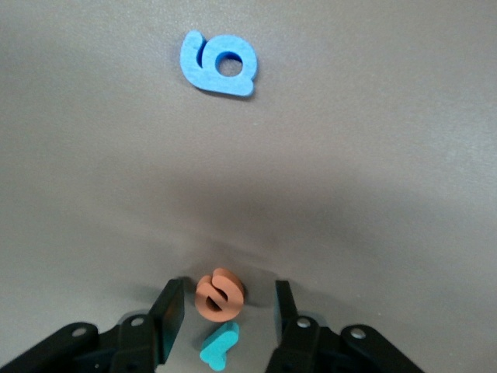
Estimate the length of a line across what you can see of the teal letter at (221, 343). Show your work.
Actual size ≈ 1.3 cm
Opposite edges: (208, 337), (230, 348)
Apparent size = √((230 - 208)² + (348 - 337)²) = 25 px
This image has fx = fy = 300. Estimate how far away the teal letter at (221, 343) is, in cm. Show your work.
Depth = focal length · actual size / apparent size = 300 · 1.3 / 25 = 15.6 cm
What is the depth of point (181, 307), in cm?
15.8
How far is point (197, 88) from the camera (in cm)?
13.8
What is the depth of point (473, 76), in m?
0.137
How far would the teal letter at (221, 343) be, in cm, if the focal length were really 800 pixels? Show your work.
Depth = focal length · actual size / apparent size = 800 · 1.3 / 25 = 41.6 cm
